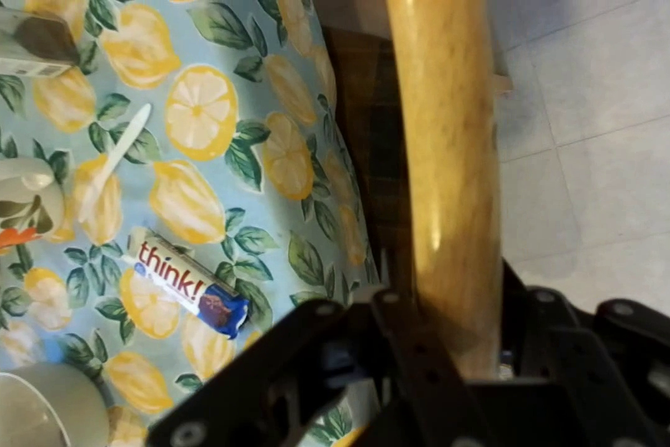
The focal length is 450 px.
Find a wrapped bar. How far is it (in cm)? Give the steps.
Position in the image: (190, 282)
Opposite edges: (133, 244), (243, 324)
Size in pixels = sqrt((243 - 133)^2 + (324 - 244)^2) = 136 px
Actual size ≈ 13.0 cm
Depth = focal length * actual size / size in pixels = 450 * 13.0 / 136 = 43.0 cm
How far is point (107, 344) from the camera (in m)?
0.50
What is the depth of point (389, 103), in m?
0.62
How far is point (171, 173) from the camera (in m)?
0.41
